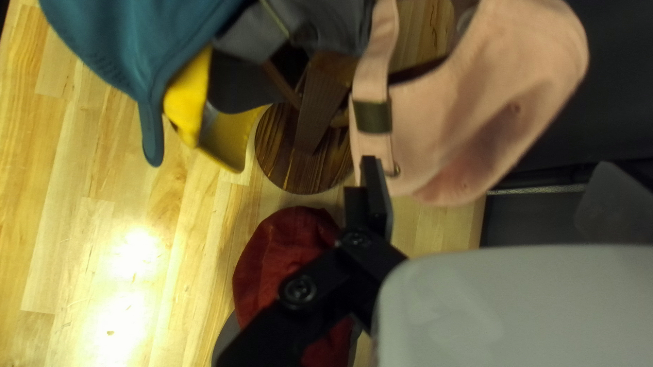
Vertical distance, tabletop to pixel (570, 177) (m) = 0.175
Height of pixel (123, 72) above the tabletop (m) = 0.332
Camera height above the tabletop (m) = 0.564
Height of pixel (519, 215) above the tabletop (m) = 0.087
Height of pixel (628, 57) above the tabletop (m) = 0.195
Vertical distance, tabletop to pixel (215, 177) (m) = 0.000
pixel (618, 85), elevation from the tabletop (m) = 0.189
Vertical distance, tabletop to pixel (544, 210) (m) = 0.134
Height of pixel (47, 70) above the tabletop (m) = 0.000
